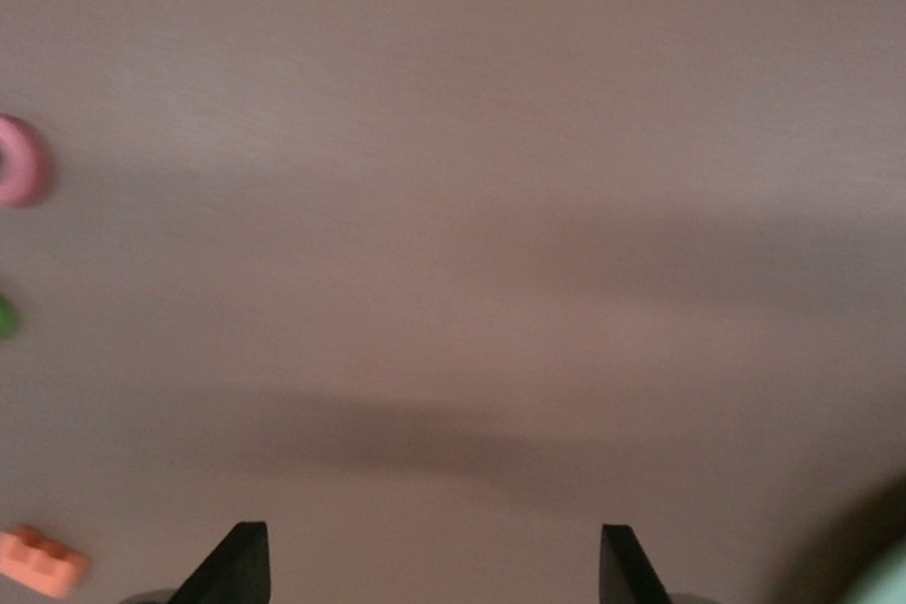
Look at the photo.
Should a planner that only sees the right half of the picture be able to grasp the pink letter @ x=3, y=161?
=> no
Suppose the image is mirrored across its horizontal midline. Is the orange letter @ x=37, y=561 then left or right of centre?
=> left
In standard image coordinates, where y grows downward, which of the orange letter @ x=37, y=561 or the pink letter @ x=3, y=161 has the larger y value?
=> the orange letter
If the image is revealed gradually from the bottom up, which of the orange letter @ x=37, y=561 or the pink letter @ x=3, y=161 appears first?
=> the orange letter
